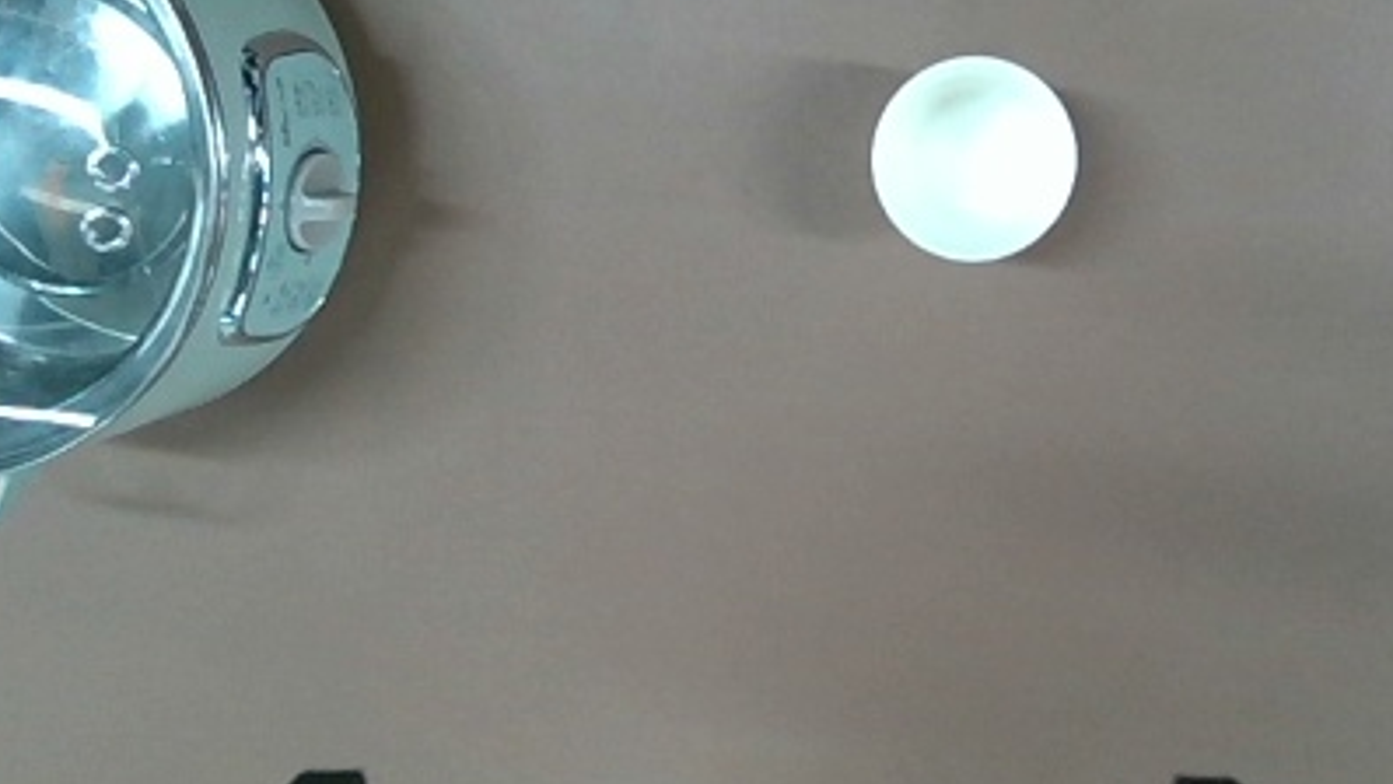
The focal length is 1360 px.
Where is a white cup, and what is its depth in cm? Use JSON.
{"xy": [971, 145], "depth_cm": 52.4}
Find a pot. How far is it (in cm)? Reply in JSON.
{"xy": [47, 131], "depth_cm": 56.4}
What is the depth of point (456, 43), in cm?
59.7
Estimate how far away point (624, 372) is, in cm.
62.1
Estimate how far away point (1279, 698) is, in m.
0.64
